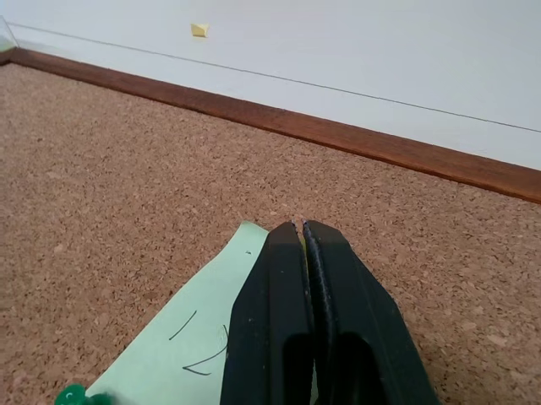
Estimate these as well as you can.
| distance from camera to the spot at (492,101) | 196 mm. |
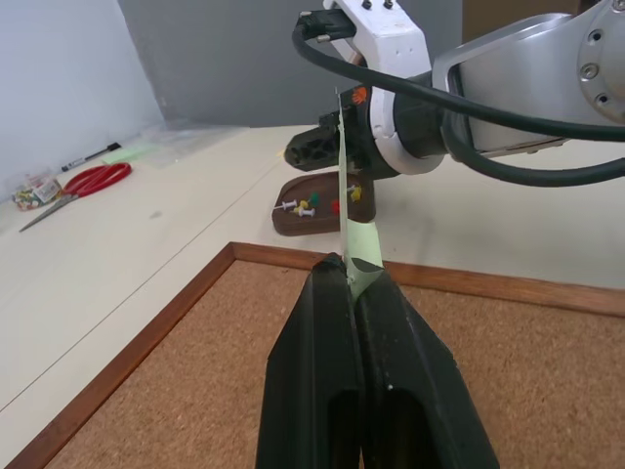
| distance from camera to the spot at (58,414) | 195 mm. |
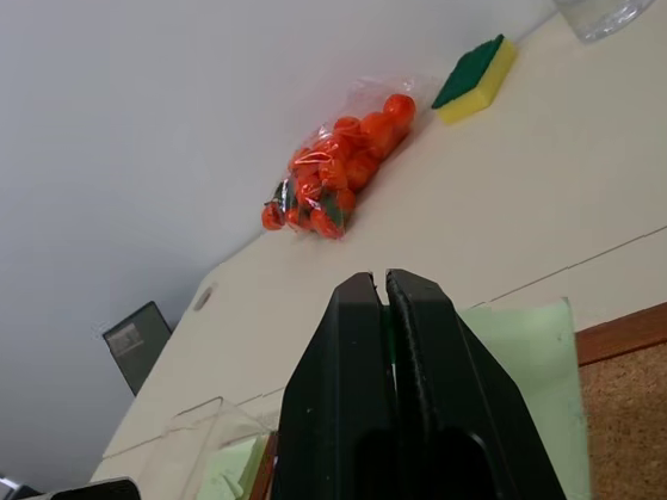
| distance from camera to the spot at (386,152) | 606 mm. |
